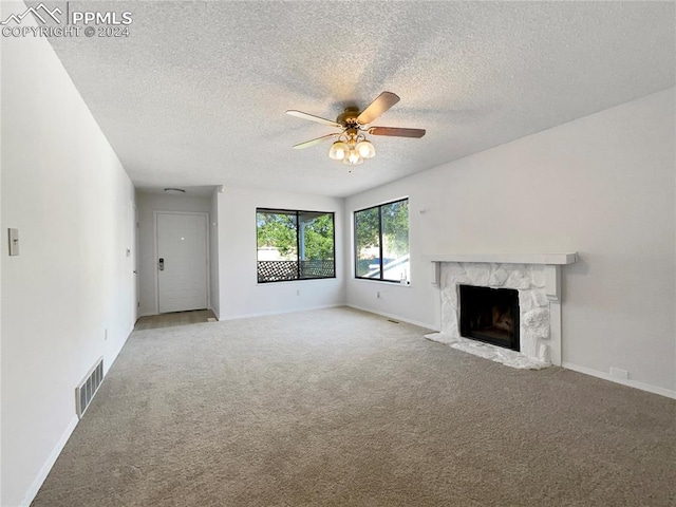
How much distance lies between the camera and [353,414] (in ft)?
7.43

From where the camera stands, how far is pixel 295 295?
6.27 meters

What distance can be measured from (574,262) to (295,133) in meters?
3.08

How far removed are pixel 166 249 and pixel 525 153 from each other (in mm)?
6449

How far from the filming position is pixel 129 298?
4.64 meters

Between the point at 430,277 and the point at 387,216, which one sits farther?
the point at 387,216

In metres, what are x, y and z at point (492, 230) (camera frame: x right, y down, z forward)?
(1.92, -0.28, 3.79)

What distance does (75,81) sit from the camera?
2.17 metres

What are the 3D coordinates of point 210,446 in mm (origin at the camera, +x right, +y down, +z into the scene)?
(-797, 1207, 1909)

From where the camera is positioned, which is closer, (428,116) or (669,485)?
(669,485)

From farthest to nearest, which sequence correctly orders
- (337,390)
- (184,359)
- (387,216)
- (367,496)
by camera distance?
(387,216)
(184,359)
(337,390)
(367,496)

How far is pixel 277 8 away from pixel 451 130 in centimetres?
219

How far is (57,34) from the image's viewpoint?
171 cm

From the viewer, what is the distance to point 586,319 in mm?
2941

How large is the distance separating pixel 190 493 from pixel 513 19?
3023 mm

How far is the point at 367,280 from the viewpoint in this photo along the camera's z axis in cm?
618

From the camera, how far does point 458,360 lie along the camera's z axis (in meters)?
3.34

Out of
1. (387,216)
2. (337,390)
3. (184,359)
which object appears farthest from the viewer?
(387,216)

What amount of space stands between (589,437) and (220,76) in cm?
345

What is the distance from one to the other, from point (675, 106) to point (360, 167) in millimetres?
3105

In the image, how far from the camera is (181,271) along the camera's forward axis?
648cm

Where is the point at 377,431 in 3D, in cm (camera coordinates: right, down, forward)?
(27, 120, 205)

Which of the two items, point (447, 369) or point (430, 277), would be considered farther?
point (430, 277)
